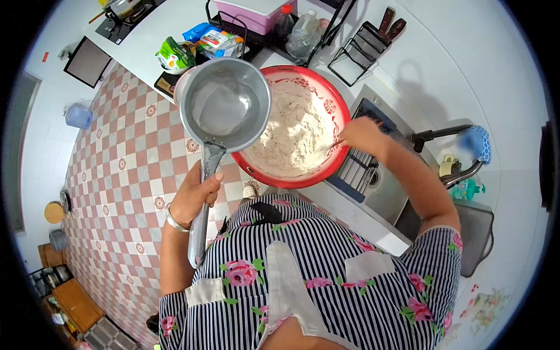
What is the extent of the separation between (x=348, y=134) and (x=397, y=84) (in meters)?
0.453

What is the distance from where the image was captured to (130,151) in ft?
5.240

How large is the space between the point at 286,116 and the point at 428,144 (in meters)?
0.726

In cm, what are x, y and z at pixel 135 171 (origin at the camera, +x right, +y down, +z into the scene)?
(-135.0, 5.2, 127.1)

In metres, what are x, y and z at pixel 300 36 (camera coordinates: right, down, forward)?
(0.062, -0.406, 0.454)

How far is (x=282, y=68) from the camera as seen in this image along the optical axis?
47.5 centimetres

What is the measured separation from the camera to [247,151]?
1.726ft

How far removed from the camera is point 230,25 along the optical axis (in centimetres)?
56.8

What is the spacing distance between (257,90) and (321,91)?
0.783 feet

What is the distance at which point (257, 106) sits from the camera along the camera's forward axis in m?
0.402

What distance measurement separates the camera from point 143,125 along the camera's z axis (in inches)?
51.68

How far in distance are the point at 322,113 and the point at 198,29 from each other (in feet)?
1.738

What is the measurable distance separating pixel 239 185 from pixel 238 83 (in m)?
1.051

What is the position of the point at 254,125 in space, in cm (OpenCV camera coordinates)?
(-5.9, -9.2, 40.5)

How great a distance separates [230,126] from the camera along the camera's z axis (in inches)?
16.00

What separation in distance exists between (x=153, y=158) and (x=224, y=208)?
0.806 metres

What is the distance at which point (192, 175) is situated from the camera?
288mm

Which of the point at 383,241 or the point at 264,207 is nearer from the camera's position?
the point at 264,207

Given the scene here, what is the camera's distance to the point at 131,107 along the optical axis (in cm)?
131.2
